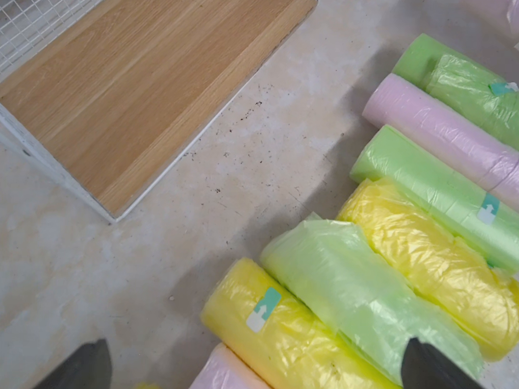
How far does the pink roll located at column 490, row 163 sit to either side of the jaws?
18.0 cm right

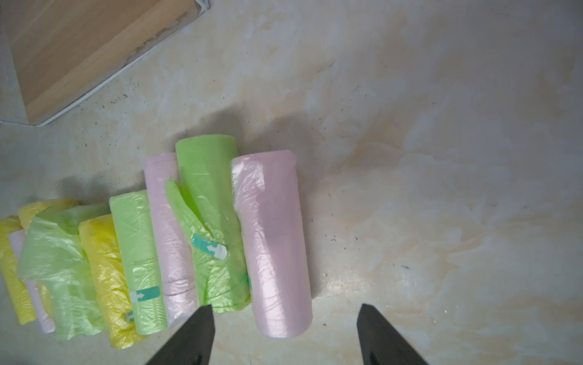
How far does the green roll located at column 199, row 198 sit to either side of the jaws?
6.9 cm left

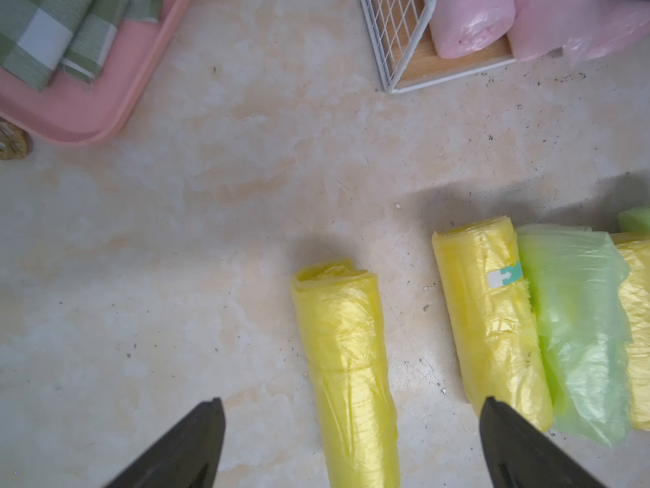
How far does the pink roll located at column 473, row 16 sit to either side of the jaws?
7.3 cm right

